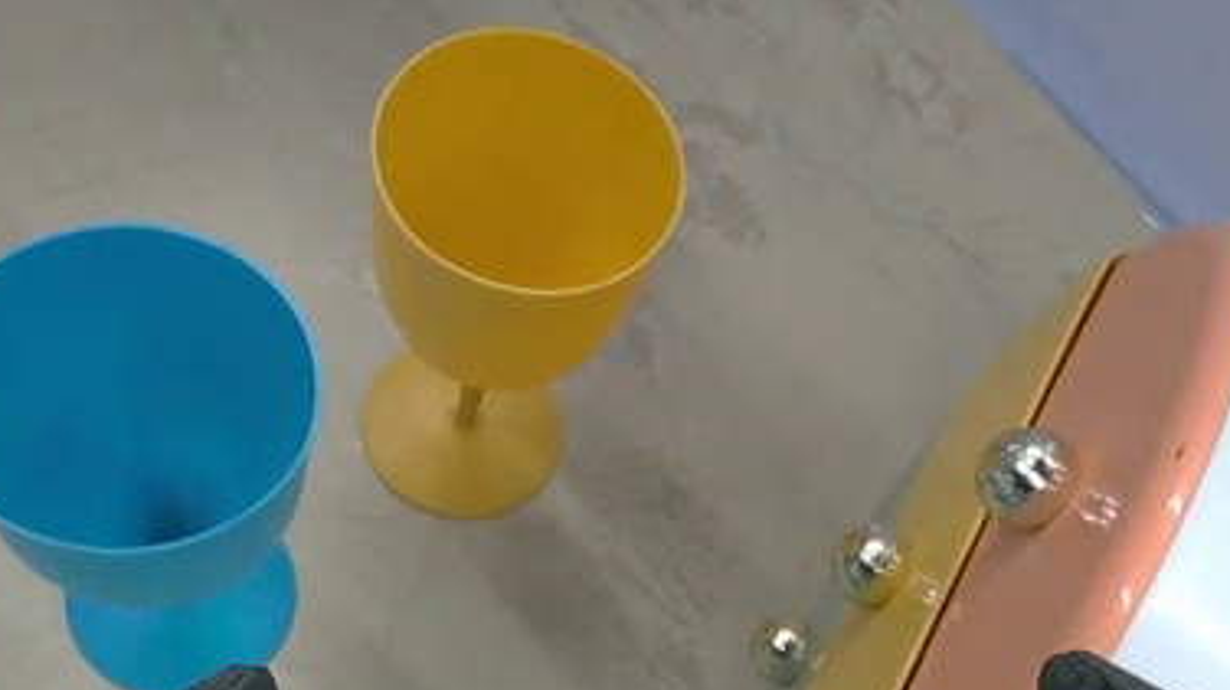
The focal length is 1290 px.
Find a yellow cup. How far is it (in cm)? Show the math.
Position in the image: (528, 161)
Endpoints: (374, 267), (645, 280)
Apparent span = √((645 − 374)² + (280 − 267)²) = 271 px
Real span ≈ 7.4 cm
Distance from the camera = focal length × real span / apparent span = 1290 × 7.4 / 271 = 35.2 cm
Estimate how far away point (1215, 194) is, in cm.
61.4
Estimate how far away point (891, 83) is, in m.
0.602
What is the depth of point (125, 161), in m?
0.487
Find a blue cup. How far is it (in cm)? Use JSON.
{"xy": [122, 380], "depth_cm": 34.3}
